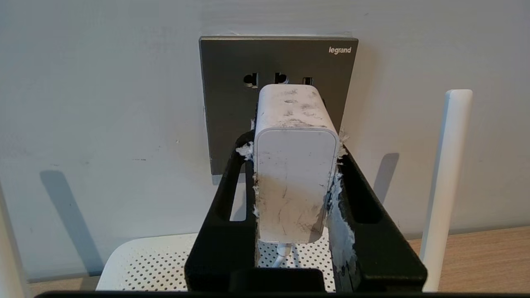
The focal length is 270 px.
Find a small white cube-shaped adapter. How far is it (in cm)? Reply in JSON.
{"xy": [297, 143], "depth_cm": 9.3}
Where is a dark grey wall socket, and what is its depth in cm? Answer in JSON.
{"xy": [249, 62], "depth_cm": 13.9}
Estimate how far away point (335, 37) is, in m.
0.140
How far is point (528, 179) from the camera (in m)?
0.235
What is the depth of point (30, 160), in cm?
16.4
